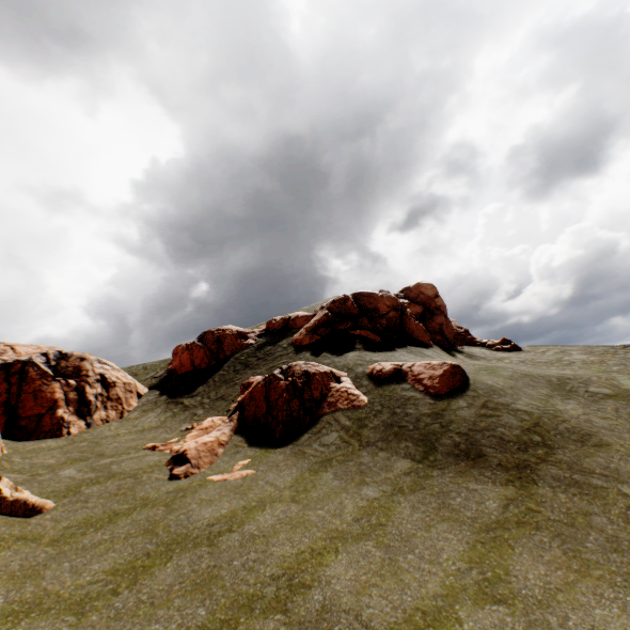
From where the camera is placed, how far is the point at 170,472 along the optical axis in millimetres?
14214

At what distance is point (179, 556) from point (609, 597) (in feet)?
31.8

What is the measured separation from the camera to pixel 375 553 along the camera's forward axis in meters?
8.59

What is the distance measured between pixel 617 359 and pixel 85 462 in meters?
38.0

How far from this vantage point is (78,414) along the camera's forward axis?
2086 cm

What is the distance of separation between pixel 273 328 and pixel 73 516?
20.6 meters

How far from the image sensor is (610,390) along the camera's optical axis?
56.1ft

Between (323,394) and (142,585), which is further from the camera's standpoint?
(323,394)

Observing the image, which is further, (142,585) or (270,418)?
(270,418)

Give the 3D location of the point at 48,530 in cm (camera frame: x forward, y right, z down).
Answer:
(1016, -796, 646)

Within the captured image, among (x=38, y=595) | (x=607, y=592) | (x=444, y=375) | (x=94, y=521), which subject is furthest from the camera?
(x=444, y=375)

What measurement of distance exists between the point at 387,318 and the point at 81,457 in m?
21.2

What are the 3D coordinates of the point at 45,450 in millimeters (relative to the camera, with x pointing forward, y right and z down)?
(16963, -13454, 6785)

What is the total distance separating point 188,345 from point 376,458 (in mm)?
22690

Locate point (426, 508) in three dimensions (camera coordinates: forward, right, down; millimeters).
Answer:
(10361, 3373, 5890)

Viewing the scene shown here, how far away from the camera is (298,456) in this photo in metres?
14.4

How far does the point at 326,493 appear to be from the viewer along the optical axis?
11.6 meters

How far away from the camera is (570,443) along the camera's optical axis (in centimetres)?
1237

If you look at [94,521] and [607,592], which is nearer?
[607,592]

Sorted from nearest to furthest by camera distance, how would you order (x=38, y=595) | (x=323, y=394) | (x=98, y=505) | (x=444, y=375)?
(x=38, y=595) < (x=98, y=505) < (x=444, y=375) < (x=323, y=394)

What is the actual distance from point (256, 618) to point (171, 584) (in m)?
2.44

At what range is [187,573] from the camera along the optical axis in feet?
27.2

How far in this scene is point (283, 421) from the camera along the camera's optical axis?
16790mm
